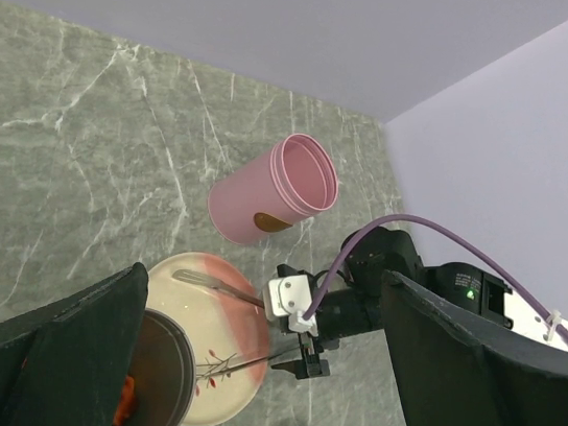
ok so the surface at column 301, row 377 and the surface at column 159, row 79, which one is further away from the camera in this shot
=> The surface at column 159, row 79.
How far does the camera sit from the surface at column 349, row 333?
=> 47.1 cm.
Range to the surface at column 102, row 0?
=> 52.6 cm.
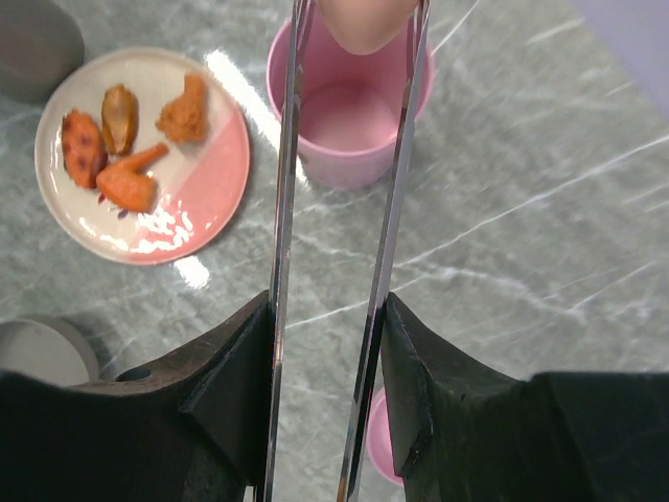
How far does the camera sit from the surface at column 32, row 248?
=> 41.2 cm.
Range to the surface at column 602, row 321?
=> 41.8 cm.
